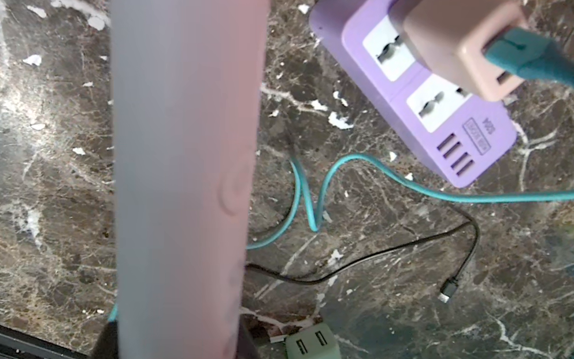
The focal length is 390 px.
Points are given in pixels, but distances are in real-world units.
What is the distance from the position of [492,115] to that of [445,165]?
0.124 ft

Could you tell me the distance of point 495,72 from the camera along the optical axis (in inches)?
7.28

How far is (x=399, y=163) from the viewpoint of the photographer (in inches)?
12.51

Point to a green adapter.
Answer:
(314, 354)

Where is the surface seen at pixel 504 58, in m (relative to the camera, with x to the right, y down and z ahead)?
(0.077, -0.044, 0.168)

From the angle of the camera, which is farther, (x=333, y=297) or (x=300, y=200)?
(x=333, y=297)

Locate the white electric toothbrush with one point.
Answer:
(186,55)

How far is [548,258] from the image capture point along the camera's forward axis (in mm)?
485

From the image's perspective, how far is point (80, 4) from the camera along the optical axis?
0.16 metres

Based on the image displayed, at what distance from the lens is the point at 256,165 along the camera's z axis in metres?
0.26

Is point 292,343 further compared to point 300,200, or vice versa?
point 292,343

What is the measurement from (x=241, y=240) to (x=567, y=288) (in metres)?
0.56

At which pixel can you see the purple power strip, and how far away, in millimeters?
[415,72], 233 millimeters

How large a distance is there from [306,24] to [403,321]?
317 mm

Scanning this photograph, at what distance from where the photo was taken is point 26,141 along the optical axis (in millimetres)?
180

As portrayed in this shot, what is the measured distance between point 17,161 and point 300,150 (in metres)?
0.17

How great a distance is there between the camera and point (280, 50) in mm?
222

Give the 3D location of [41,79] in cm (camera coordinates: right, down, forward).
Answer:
(-12.1, -4.6, 16.7)

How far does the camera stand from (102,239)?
0.24m

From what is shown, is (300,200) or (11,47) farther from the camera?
(300,200)
